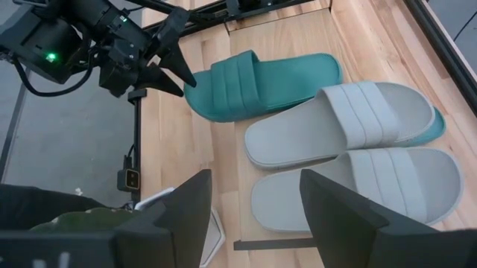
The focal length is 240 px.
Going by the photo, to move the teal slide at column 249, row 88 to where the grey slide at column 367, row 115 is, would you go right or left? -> right
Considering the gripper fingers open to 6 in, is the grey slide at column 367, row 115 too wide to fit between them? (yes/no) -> no
